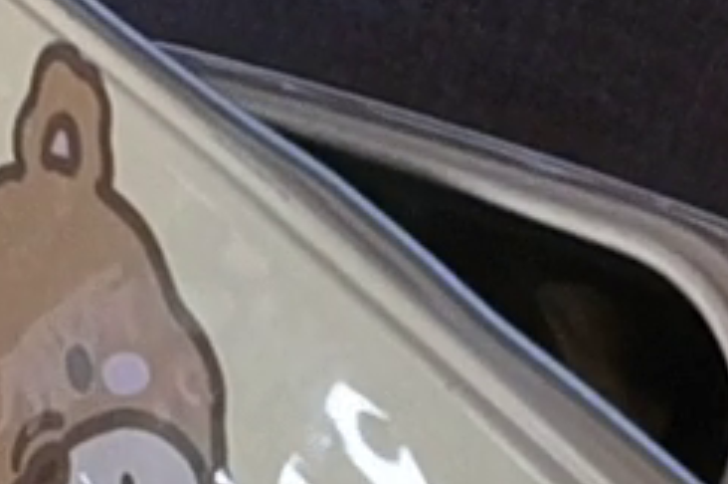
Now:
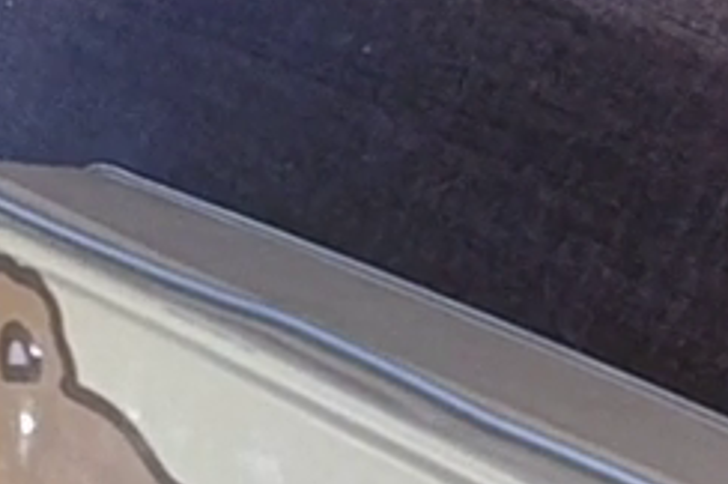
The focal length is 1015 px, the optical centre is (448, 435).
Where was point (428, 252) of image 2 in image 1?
[323, 39]
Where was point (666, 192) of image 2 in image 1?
out of view
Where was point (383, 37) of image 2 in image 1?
out of view
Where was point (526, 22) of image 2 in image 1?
out of view
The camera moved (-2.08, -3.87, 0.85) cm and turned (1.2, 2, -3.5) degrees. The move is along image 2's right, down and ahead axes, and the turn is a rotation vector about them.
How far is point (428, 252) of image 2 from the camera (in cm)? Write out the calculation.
In image 1: (323, 39)
Lens distortion: too large to triangulate
Depth ≈ 16.3 cm
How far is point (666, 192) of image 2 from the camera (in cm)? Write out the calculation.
In image 1: out of view, so can't triangulate
Depth ≈ 14.5 cm
